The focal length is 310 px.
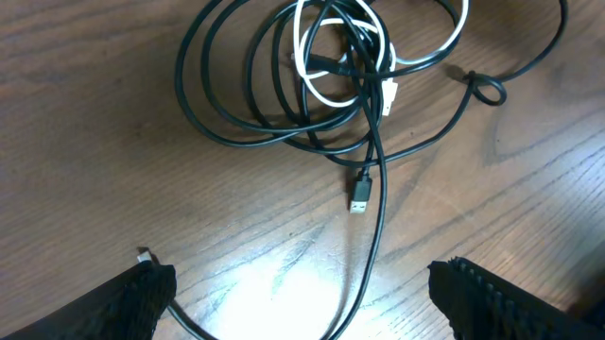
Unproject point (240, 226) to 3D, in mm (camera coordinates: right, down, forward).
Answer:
(-47, 40, 223)

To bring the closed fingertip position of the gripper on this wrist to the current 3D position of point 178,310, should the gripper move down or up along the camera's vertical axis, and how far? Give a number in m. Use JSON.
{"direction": "down", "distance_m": 0.063}

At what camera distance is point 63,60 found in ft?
0.67

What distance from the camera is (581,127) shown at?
29.1 cm

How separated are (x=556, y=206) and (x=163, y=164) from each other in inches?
13.34

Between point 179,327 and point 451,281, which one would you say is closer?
point 451,281

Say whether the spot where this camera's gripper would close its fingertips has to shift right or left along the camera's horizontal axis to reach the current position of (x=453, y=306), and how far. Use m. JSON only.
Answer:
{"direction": "right", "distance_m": 0.043}

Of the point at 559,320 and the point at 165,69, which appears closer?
the point at 559,320

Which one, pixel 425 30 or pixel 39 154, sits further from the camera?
pixel 425 30

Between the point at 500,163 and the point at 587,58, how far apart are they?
148 millimetres

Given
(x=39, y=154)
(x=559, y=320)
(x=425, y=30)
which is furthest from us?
(x=425, y=30)

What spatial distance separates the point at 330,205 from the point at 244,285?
86 mm

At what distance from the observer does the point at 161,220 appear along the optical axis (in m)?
0.21

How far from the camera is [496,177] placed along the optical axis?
26.9 cm

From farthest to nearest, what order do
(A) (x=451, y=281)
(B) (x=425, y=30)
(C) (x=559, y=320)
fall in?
1. (B) (x=425, y=30)
2. (A) (x=451, y=281)
3. (C) (x=559, y=320)

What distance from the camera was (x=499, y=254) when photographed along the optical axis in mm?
264

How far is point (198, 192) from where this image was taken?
0.22 meters

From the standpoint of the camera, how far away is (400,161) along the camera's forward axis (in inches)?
9.87

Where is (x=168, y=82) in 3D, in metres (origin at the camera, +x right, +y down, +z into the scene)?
(-0.098, -0.063, 0.218)

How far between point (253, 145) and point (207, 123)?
3.8 centimetres

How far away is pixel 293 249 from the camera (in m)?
0.23

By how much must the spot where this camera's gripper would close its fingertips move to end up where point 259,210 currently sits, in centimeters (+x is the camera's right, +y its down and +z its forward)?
(-3.3, -0.5, 13.1)

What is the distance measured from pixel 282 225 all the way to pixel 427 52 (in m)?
0.19

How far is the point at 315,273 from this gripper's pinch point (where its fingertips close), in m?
0.14

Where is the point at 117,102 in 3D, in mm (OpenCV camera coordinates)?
(-130, -47, 211)

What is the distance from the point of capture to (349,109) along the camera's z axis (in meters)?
0.23

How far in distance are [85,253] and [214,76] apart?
0.15m
